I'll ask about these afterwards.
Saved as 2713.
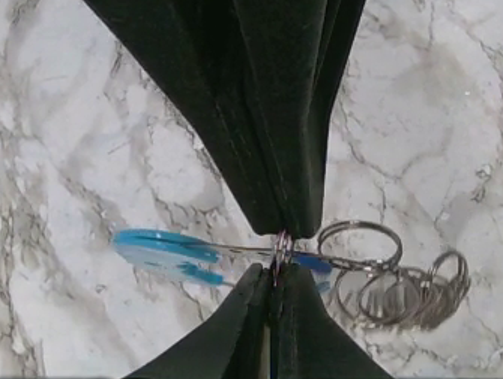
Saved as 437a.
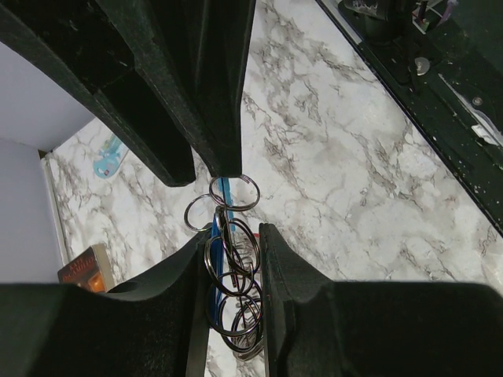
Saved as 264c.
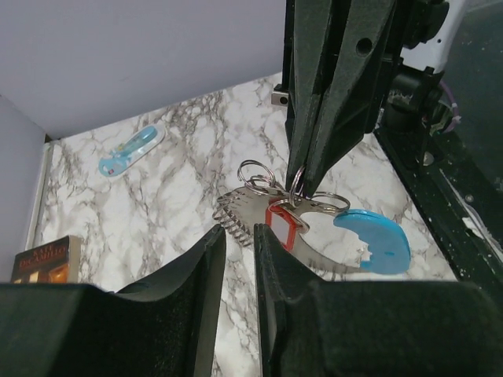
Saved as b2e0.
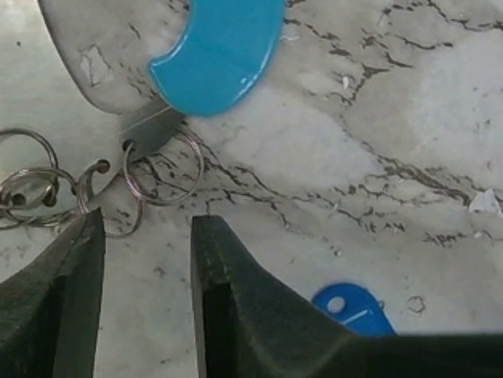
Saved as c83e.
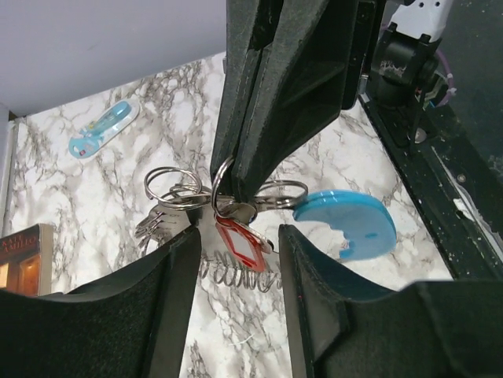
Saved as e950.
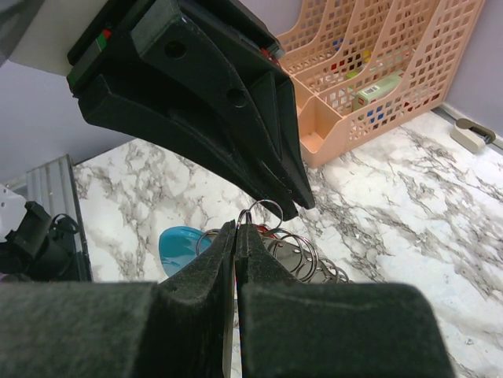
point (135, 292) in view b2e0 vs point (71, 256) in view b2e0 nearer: point (71, 256) in view b2e0
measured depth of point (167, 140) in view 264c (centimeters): 69.5
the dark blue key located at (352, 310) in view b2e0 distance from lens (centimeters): 20.0
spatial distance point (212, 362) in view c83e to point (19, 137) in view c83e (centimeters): 63.6
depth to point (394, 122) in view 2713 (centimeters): 43.5
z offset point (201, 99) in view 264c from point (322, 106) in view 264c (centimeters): 58.3
